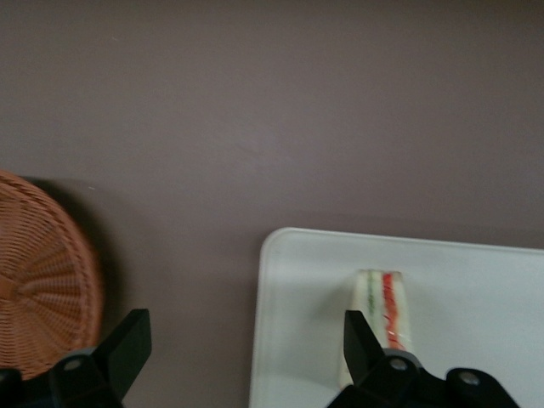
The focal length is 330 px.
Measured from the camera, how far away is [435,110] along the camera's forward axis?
363mm

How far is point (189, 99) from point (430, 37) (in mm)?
280

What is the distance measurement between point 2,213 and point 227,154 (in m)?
0.289

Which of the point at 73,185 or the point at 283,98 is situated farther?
the point at 73,185

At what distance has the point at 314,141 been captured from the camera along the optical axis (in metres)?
0.377

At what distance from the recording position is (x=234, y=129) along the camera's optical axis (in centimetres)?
38.6

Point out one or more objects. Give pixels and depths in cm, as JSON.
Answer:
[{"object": "tray", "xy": [476, 315], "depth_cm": 36.8}]

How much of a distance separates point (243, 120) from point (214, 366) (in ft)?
0.986

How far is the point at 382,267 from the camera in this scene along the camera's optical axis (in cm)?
37.6

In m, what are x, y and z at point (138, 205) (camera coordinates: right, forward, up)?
(-0.165, 0.401, 0.004)

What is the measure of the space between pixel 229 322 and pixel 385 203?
0.763ft

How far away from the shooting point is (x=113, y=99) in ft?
1.304

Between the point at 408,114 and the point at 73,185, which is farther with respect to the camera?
the point at 73,185

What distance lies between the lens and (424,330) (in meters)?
0.375

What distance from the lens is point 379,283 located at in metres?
0.366

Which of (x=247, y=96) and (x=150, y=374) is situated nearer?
(x=247, y=96)

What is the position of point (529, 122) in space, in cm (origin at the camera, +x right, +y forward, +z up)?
(27.5, 35.4, 9.2)

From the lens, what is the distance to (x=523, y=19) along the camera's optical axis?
1.146 ft
